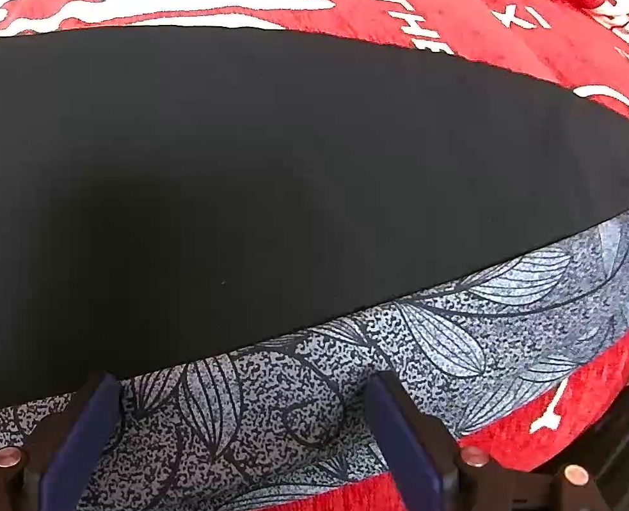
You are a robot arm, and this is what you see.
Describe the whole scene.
A large piece of plain black material lies over grey fabric with a leafy pattern. Beneath them is a bright red cloth with white markings. Two dark gripper fingers reach in from the bottom of the view.
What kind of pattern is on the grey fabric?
Leaves and curling vines
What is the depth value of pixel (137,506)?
0.10 metres
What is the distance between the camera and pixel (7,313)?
0.10 metres
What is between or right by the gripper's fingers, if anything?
Grey patterned fabric
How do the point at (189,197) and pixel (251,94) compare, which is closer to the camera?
the point at (189,197)
